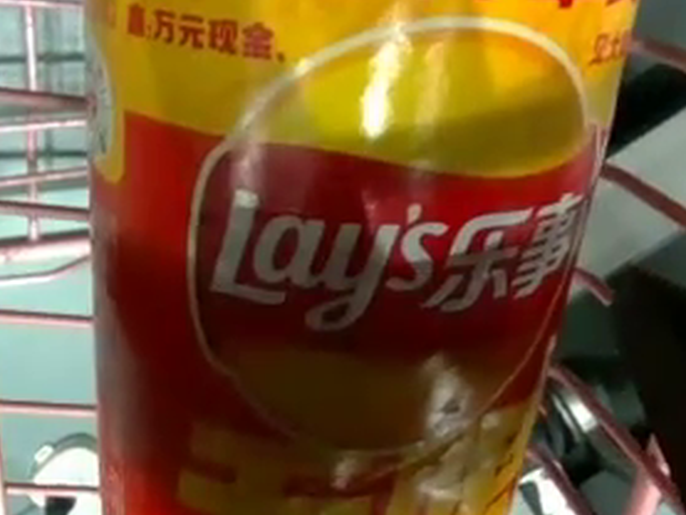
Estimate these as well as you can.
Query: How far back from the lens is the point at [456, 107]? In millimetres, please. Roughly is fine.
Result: approx. 83 millimetres
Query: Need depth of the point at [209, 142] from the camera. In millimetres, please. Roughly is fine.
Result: approx. 84 millimetres
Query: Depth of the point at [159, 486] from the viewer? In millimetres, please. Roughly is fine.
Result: approx. 105 millimetres
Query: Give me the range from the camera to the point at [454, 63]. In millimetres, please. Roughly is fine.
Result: approx. 81 millimetres
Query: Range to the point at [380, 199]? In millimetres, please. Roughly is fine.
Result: approx. 85 millimetres
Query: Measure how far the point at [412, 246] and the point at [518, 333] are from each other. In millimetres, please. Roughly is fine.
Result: approx. 21 millimetres
